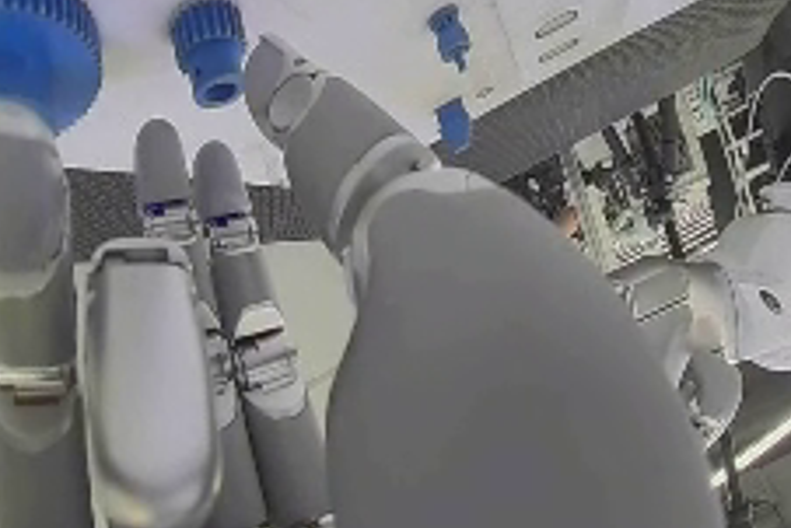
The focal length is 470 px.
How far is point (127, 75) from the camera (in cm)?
14.0
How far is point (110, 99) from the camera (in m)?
0.147
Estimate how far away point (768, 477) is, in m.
2.480
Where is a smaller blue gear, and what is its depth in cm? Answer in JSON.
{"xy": [208, 36], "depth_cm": 12.2}
